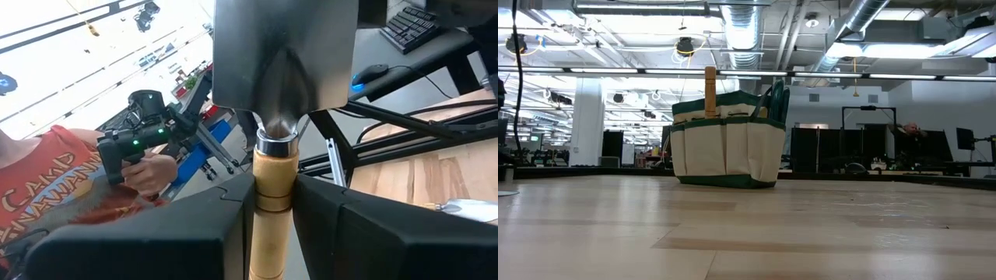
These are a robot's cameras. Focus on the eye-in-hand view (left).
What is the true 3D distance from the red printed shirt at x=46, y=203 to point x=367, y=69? 94 cm.
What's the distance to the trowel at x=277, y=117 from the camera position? 8 cm.
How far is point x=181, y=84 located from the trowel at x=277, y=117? 448 cm.
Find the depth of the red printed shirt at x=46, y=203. 51 cm.
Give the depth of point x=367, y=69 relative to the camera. 83 cm.
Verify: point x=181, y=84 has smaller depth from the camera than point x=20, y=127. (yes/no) No.
